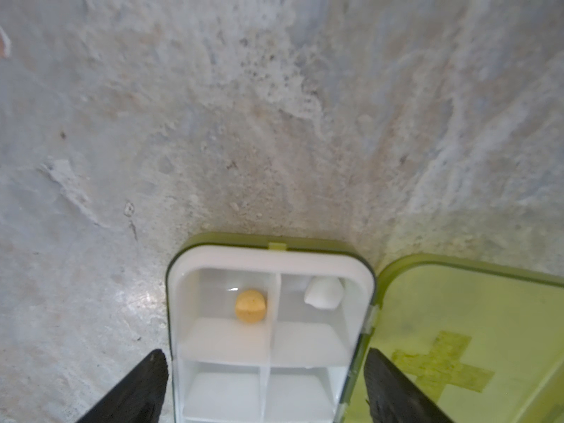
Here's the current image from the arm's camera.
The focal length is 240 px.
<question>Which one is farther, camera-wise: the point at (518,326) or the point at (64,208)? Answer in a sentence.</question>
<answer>The more distant is the point at (518,326).</answer>
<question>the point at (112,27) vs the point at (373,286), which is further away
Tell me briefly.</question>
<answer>Looks like the point at (373,286).</answer>
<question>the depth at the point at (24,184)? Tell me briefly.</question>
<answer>Estimated at 7.3 centimeters.</answer>
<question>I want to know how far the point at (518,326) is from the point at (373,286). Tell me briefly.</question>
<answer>Looks like 7.0 centimeters.</answer>
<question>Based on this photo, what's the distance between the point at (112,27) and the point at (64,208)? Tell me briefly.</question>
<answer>Just about 5.6 centimeters.</answer>
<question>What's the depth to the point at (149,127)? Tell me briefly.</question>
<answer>7.2 centimeters, roughly.</answer>
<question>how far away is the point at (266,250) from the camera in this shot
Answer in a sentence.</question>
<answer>The point at (266,250) sits about 7.9 centimeters away.</answer>
